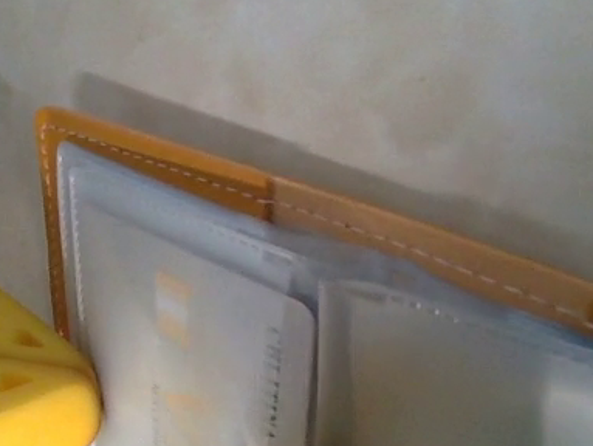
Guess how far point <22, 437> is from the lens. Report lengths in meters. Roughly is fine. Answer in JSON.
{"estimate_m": 0.10}
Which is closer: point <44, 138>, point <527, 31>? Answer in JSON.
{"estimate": "point <527, 31>"}
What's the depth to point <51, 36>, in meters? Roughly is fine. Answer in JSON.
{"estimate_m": 0.13}
